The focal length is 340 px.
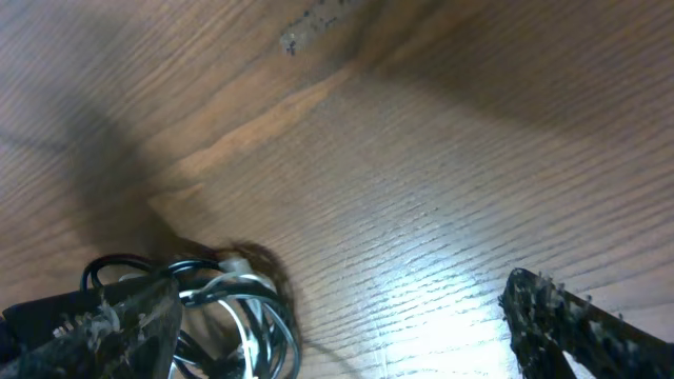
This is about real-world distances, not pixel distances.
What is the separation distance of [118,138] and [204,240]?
10.6cm

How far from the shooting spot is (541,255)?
173mm

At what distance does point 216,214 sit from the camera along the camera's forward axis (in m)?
0.240

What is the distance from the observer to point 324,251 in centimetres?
21.5

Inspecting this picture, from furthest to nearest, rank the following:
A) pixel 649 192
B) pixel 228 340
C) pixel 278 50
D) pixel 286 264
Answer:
pixel 228 340, pixel 286 264, pixel 278 50, pixel 649 192

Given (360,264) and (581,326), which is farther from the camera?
(360,264)

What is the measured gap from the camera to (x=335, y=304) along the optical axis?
218mm

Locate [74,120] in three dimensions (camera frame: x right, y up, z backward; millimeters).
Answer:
(-211, 55, -274)

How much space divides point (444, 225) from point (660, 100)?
0.356 ft

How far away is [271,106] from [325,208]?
72 millimetres

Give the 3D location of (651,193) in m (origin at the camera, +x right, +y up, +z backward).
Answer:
(0.145, -0.002, -0.154)

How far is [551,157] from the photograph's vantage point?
0.544ft

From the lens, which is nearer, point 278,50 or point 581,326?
point 581,326

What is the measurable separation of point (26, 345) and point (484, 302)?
0.234 metres

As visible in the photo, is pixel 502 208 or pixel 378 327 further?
pixel 378 327

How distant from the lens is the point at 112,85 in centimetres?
25.5

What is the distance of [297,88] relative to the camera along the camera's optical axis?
0.673ft

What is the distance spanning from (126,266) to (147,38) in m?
0.178

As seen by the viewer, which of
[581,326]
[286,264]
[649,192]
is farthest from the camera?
[286,264]

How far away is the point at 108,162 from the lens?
0.879 ft

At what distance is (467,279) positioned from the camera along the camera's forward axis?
188mm

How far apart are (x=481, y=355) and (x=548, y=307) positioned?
0.454ft

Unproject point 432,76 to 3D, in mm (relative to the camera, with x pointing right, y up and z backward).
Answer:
(52, 59, -179)
